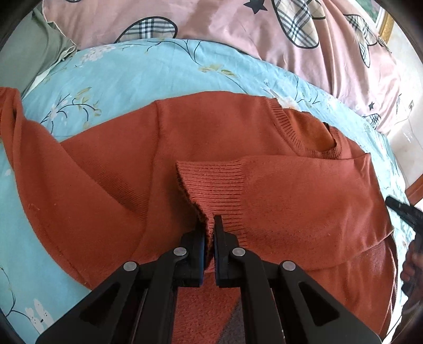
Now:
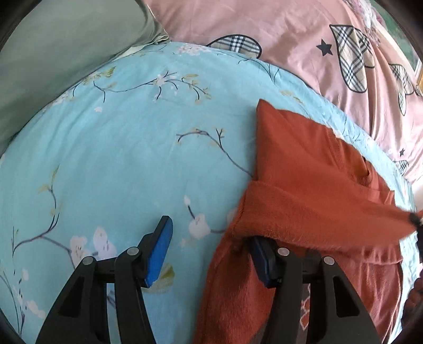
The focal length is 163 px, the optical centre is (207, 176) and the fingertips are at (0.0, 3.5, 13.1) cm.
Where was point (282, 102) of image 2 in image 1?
[201, 81]
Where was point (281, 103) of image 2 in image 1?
[199, 83]
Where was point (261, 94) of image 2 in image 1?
[169, 80]
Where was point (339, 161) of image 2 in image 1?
[292, 139]
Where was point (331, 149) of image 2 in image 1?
[277, 126]
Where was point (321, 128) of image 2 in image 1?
[259, 101]
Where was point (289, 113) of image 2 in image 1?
[208, 95]
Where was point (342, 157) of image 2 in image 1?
[296, 132]
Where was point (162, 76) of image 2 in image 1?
[55, 106]
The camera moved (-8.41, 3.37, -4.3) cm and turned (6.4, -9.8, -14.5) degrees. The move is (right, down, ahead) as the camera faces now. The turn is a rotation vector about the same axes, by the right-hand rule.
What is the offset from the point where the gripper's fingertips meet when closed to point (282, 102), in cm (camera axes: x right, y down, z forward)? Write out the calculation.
Same point in image 1: (201, 81)
Lens distortion: too large to triangulate
Estimated depth ≈ 26.7 cm
Right of the camera ≈ 14.4 cm
Down from the camera ≈ -14.5 cm
From the fingertips = (right, down, depth) - fingertips = (14.4, -14.5, 26.7) - (0.0, 3.5, 13.1) = (14.4, -18.0, 13.6) cm
Between the fingers? no
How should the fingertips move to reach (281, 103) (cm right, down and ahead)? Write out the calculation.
Same point in image 1: (199, 83)
Lens distortion: too large to triangulate
Estimated depth ≈ 26.2 cm
Right of the camera ≈ 13.9 cm
Down from the camera ≈ -13.9 cm
From the fingertips = (right, down, depth) - fingertips = (13.9, -13.9, 26.2) - (0.0, 3.5, 13.1) = (13.9, -17.4, 13.1) cm
Between the fingers? no
